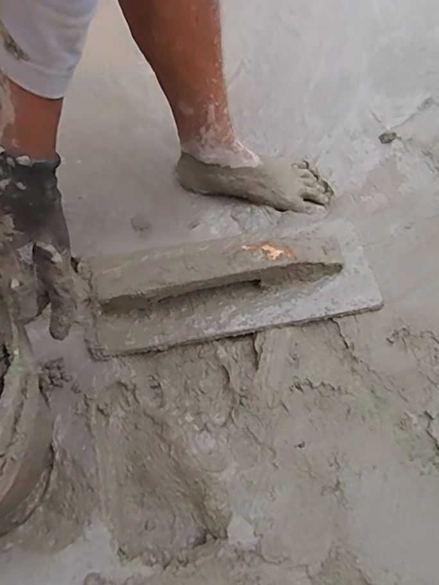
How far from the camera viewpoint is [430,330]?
0.671m

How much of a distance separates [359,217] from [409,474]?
0.390 metres

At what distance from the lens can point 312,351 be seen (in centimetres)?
65.4

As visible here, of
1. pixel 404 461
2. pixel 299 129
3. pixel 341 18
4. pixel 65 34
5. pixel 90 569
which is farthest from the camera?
pixel 341 18

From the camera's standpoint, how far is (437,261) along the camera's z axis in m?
0.726

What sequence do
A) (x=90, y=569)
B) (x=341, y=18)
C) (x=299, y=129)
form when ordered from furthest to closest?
(x=341, y=18), (x=299, y=129), (x=90, y=569)

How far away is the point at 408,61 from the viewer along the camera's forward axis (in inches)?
36.87

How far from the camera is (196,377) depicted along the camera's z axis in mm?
640

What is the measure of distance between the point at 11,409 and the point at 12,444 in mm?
29

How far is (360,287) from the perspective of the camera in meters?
0.679

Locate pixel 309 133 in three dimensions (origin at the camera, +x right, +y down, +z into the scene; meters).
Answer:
(0.158, -0.282, 0.816)

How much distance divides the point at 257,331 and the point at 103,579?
349 millimetres

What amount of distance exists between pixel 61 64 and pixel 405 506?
59.1 centimetres

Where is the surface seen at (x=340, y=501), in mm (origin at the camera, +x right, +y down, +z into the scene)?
(148, 256, 566)

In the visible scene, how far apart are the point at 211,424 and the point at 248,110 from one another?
1.889 feet

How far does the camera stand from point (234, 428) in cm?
60.1

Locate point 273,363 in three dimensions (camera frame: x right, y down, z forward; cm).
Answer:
(7.4, 9.7, 63.5)

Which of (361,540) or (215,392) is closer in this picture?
(361,540)

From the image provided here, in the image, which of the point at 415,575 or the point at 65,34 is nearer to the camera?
the point at 65,34

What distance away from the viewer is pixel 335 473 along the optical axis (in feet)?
1.895

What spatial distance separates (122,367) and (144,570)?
24.2cm

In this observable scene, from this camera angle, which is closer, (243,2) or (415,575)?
(415,575)

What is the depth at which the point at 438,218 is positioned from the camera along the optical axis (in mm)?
757
